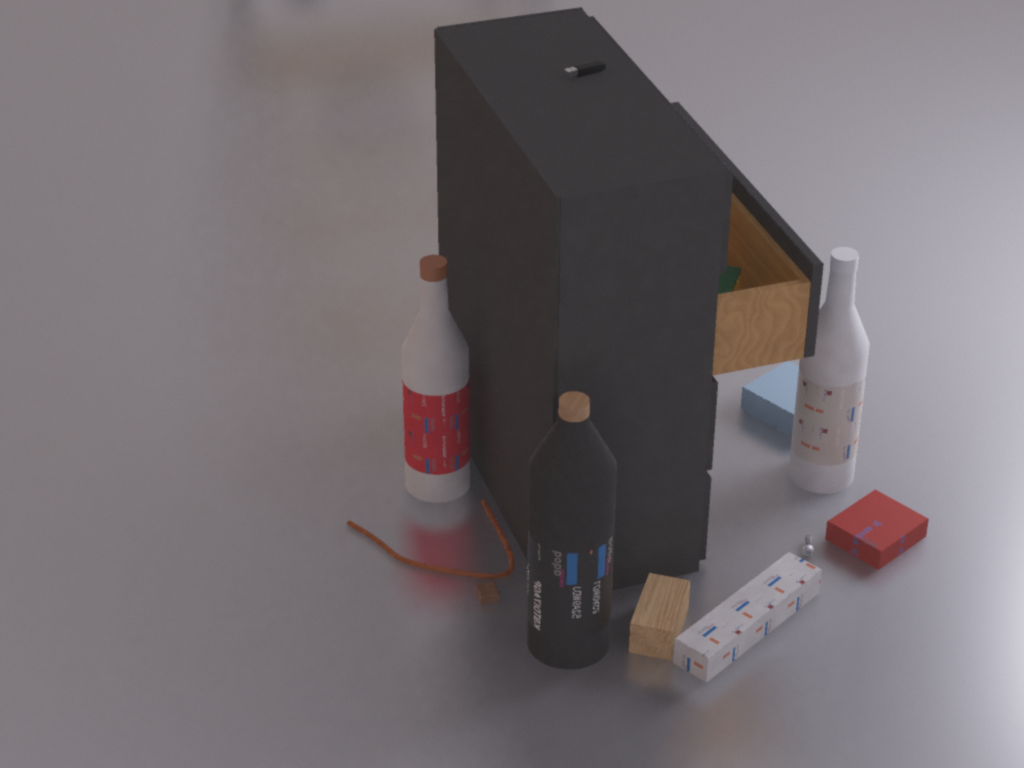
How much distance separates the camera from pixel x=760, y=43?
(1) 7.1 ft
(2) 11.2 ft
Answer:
2
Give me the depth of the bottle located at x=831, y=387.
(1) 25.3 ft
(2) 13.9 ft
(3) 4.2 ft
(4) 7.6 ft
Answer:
4
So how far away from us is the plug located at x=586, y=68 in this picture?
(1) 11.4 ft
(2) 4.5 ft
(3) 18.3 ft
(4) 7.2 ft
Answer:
4
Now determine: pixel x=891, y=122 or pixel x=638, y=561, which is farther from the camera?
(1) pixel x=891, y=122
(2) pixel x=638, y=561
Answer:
1
